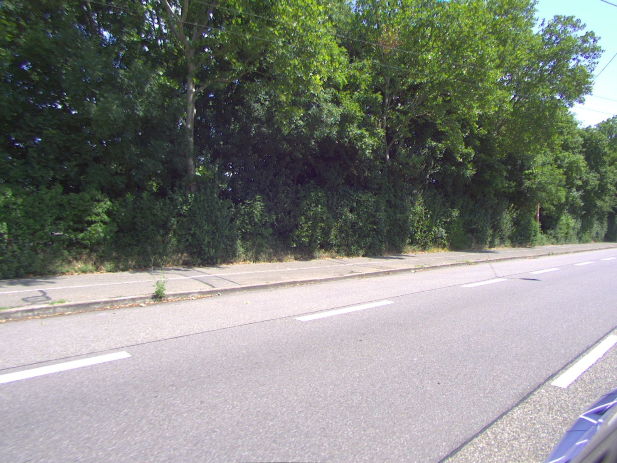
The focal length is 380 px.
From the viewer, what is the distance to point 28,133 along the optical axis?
971cm

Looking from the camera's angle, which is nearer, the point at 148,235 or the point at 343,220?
the point at 148,235

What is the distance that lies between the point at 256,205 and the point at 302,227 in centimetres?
253

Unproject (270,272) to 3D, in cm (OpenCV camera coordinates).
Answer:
(-120, 122, 1188)

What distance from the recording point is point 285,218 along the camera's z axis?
1534cm

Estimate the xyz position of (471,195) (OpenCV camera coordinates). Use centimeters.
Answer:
(1182, -256, 2865)

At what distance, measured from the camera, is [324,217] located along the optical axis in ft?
55.3

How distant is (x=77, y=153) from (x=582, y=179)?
4797cm

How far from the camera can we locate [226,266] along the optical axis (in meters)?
12.8

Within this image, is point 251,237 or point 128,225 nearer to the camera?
point 128,225

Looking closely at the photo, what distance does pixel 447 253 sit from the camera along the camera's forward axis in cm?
2193

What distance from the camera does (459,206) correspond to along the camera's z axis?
25158 mm

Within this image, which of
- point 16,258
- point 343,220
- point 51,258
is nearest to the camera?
point 16,258

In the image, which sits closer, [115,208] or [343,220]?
[115,208]

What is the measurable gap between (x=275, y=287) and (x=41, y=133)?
7583 millimetres

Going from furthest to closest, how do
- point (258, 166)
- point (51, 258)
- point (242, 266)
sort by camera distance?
point (258, 166)
point (242, 266)
point (51, 258)

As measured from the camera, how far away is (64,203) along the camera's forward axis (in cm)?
1000

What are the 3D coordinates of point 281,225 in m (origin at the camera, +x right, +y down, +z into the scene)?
(-1.10, -0.22, 15.34)

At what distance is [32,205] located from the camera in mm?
9550

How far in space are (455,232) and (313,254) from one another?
12.7 meters

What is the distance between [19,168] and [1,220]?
5.25 ft

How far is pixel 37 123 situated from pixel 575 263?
22296 millimetres

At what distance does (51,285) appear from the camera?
8.35m
